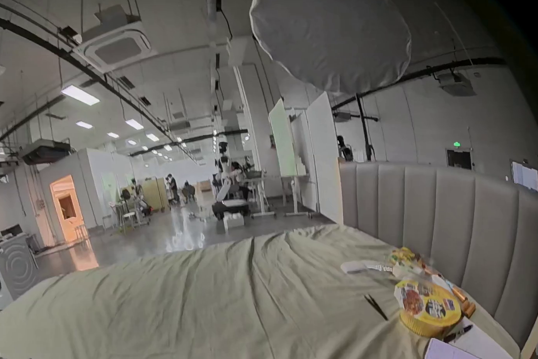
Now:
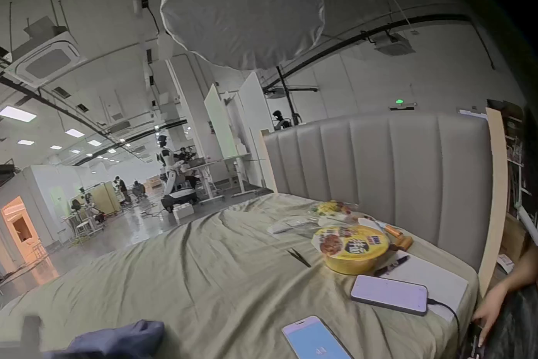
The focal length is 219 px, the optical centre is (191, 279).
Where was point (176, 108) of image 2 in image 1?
[237, 116]
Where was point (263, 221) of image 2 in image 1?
[334, 255]
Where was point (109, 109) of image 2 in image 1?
[171, 106]
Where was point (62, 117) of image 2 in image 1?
[124, 106]
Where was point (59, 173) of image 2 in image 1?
[113, 161]
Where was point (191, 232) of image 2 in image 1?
[255, 250]
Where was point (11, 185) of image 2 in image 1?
[64, 163]
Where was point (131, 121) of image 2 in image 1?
[191, 122]
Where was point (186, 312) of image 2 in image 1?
[259, 346]
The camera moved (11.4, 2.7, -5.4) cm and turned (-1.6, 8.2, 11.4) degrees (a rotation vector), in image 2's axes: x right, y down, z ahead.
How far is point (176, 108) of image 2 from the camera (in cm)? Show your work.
Same point in image 1: (237, 116)
Lens distortion: too large to triangulate
Estimated depth ≈ 588.0 cm
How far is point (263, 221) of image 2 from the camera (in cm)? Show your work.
Same point in image 1: (334, 255)
Lens distortion: too large to triangulate
Estimated depth ≈ 82.4 cm
